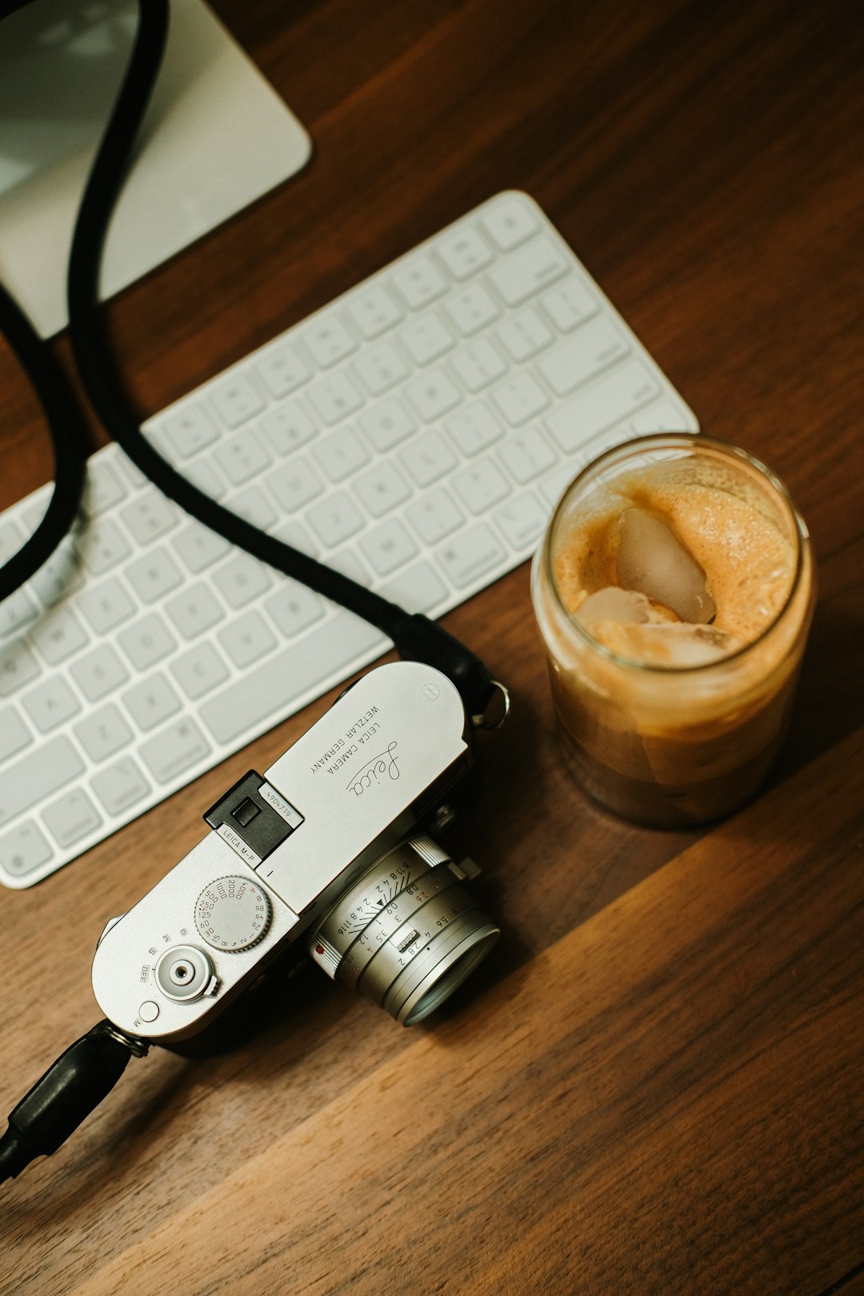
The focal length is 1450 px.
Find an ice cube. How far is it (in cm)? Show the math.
Position in the image: (662, 566)
Edges: (621, 516), (706, 621)
Span in pixels = √((706 − 621)² + (621 − 516)²) = 135 px
Physical span ≈ 3.8 cm
Distance = focal length × physical span / span in pixels = 1450 × 3.8 / 135 = 40.8 cm
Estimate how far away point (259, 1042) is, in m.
0.469
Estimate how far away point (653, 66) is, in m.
0.517
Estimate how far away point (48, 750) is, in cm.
48.7
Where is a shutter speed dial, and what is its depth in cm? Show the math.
Position in the image: (232, 914)
Edges: (202, 940), (262, 888)
Span in pixels = √((262 − 202)² + (940 − 888)²) = 79 px
Physical span ≈ 2.3 cm
Distance = focal length × physical span / span in pixels = 1450 × 2.3 / 79 = 42.2 cm
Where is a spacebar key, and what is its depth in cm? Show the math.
Position in the image: (290, 677)
Edges: (207, 727), (374, 626)
Span in pixels = √((374 − 207)² + (727 − 626)²) = 195 px
Physical span ≈ 6.5 cm
Distance = focal length × physical span / span in pixels = 1450 × 6.5 / 195 = 48.3 cm
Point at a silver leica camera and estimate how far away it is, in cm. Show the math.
Position in the image: (315, 871)
Edges: (121, 1026), (466, 750)
Span in pixels = √((466 − 121)² + (1026 − 750)²) = 442 px
Physical span ≈ 13.2 cm
Distance = focal length × physical span / span in pixels = 1450 × 13.2 / 442 = 43.3 cm
